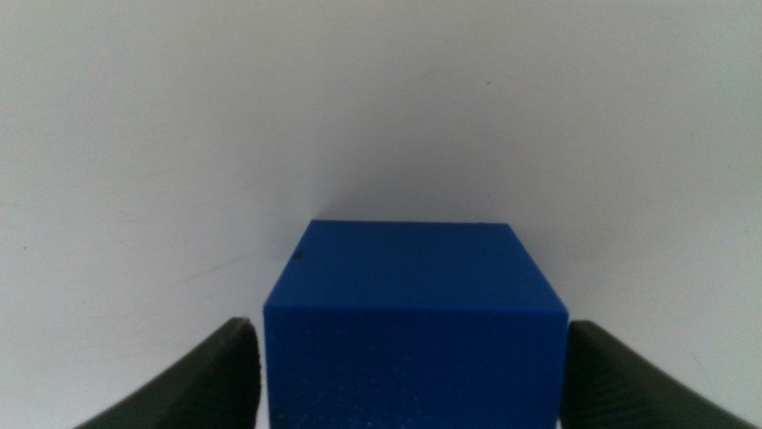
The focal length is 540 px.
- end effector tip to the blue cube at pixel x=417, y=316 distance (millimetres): 28
